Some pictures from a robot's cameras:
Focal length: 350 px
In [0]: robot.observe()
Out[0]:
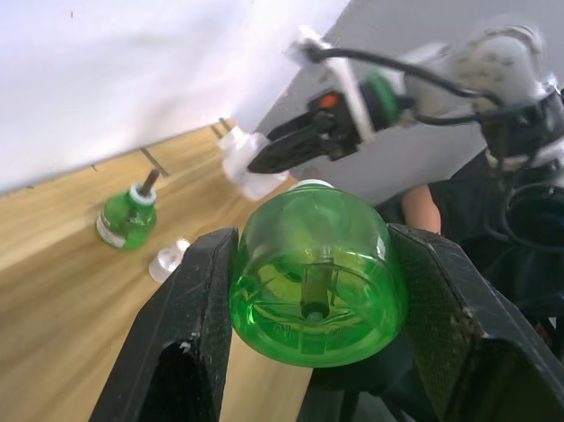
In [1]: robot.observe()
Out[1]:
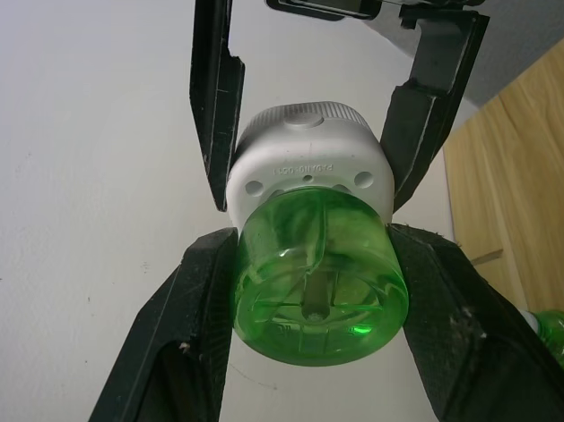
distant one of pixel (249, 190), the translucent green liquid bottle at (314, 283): pixel (249, 190)
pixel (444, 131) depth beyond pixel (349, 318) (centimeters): 2.3
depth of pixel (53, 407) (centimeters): 20.6
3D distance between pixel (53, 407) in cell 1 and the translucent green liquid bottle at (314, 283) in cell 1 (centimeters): 21.4
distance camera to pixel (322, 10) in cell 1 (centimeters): 11.4
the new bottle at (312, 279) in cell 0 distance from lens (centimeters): 7.9
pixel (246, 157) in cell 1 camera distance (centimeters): 9.9
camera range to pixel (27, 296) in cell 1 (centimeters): 22.8
